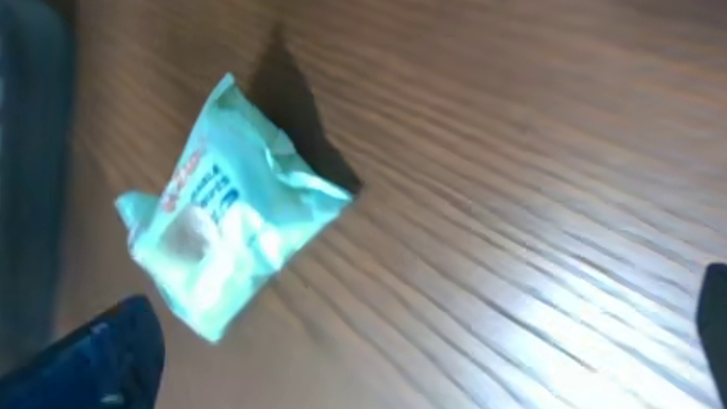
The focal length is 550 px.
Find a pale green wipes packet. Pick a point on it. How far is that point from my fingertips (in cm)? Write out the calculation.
Where the fingertips would meet: at (411, 328), depth ≈ 9.5 cm
Pale green wipes packet: at (244, 205), depth ≈ 21.2 cm
Forward = object depth − fingertip depth = 21.2 − 9.5 = 11.7 cm
Right of the fingertips ≈ -6.4 cm
Down from the fingertips ≈ -0.4 cm
Total distance = √(forward² + right² + down²) = √(11.7² + (-6.4)² + (-0.4)²) = 13.3 cm
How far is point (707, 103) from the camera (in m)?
0.143
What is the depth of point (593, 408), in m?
0.169
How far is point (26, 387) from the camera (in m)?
0.064
